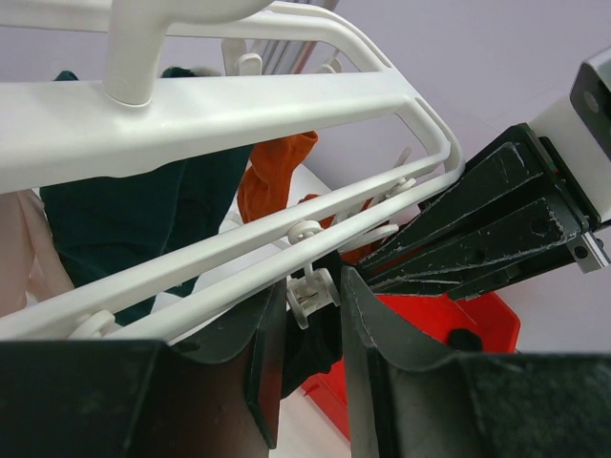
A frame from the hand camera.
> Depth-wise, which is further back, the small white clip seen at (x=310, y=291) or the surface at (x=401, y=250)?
the surface at (x=401, y=250)
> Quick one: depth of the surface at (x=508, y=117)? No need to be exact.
approx. 609 mm
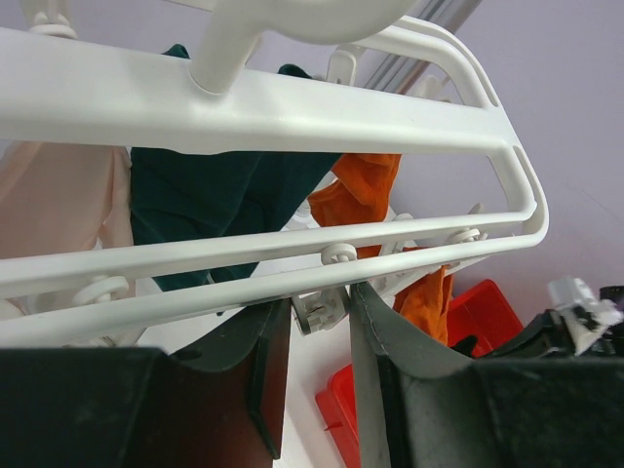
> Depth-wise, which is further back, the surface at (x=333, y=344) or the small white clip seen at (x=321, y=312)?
the surface at (x=333, y=344)
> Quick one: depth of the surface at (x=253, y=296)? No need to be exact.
approx. 106 mm
